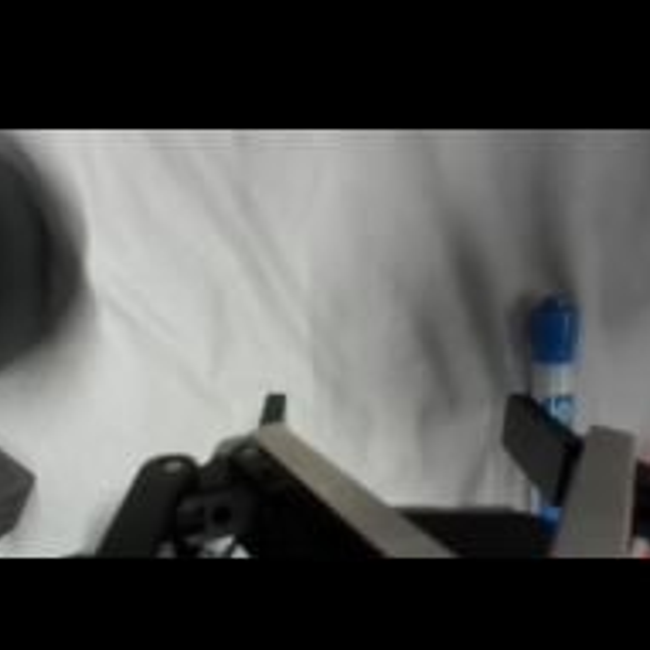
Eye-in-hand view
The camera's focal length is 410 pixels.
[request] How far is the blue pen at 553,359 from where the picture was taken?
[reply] Approximately 19.6 cm.
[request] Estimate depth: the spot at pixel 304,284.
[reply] Approximately 22.2 cm.
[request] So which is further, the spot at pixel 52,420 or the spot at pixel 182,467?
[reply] The spot at pixel 52,420.
